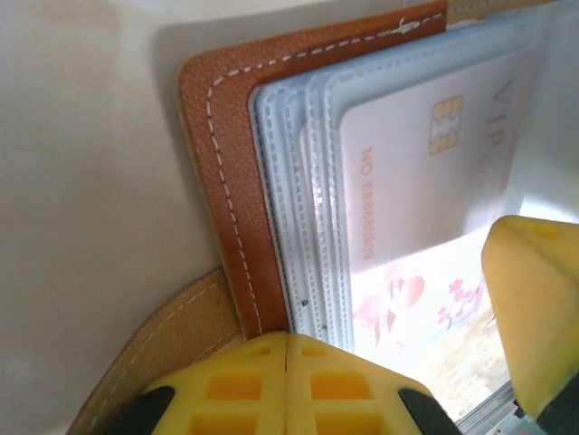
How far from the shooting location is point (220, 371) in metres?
0.071

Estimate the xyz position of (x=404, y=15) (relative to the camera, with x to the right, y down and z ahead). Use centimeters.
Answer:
(2.3, -3.8, 6.6)

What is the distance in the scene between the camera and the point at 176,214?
0.065 metres

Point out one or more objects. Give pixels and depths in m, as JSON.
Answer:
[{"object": "reddish-brown leather card holder", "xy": [217, 136], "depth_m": 0.057}]

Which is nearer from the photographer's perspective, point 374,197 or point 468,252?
point 374,197

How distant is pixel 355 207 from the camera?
0.076m

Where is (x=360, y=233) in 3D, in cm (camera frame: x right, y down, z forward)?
(1.7, 0.3, 8.1)

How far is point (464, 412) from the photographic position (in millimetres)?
245

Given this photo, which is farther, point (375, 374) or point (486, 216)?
point (486, 216)

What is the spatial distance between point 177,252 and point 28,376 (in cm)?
3.4

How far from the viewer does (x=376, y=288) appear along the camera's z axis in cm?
9.5

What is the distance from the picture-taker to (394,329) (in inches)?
4.46

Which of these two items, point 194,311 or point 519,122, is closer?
point 194,311

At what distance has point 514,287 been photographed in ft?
0.271

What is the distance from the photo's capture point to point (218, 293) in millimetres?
74

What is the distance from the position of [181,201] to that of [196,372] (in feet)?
0.110

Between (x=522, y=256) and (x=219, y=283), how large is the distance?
0.218 feet
